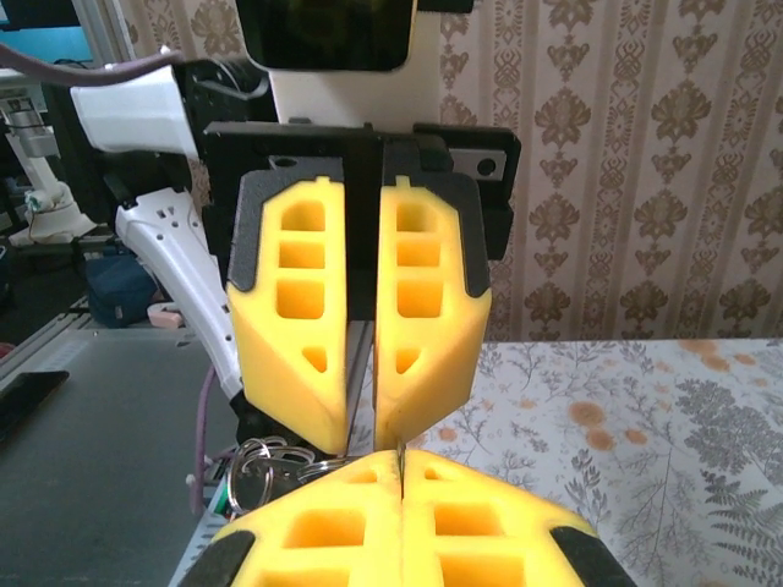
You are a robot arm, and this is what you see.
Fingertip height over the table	332 millimeters
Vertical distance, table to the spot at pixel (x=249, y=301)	359 millimeters
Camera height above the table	409 millimeters
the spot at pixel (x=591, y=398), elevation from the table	0 millimeters
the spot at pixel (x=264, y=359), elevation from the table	349 millimeters
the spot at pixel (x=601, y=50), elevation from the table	363 millimeters
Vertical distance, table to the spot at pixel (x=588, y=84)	327 millimeters
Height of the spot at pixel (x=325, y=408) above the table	345 millimeters
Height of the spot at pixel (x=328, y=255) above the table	363 millimeters
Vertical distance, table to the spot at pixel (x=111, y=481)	0 millimeters
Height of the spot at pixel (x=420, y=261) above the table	358 millimeters
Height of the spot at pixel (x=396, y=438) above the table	336 millimeters
